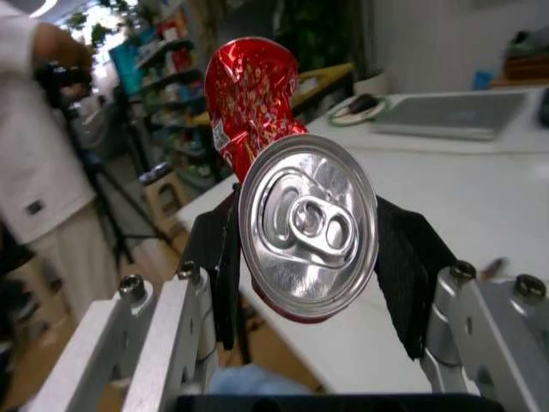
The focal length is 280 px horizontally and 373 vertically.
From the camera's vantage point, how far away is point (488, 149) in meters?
0.553

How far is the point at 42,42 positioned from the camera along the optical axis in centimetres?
98.1

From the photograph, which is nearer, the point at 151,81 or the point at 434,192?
the point at 434,192

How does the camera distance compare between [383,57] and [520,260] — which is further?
[383,57]

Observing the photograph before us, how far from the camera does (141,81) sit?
431.9cm

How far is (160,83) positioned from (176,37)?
2.771 feet

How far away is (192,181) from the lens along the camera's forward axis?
11.286 ft

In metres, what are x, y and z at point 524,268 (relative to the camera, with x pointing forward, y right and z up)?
(0.342, 0.316, -0.058)

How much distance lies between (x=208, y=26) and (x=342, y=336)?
10.159 feet

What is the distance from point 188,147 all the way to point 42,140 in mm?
2331

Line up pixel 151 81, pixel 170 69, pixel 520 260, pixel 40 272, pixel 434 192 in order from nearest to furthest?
pixel 520 260, pixel 434 192, pixel 40 272, pixel 170 69, pixel 151 81

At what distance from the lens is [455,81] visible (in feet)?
7.598

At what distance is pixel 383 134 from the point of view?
2.561ft

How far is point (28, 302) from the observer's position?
2133 millimetres

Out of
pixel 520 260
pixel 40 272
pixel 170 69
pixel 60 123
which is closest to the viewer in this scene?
pixel 520 260

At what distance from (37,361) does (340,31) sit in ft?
10.369

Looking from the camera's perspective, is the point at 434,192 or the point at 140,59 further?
the point at 140,59

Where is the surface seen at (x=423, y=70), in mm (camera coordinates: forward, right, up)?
(2511, 1384, 923)

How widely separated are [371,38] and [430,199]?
264.9 centimetres

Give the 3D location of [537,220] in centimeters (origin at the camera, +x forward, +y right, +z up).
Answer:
(38.9, 37.7, -1.5)

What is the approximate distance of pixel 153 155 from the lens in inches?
181.34

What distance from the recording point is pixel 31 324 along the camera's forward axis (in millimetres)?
2160

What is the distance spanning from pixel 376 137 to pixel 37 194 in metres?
1.182
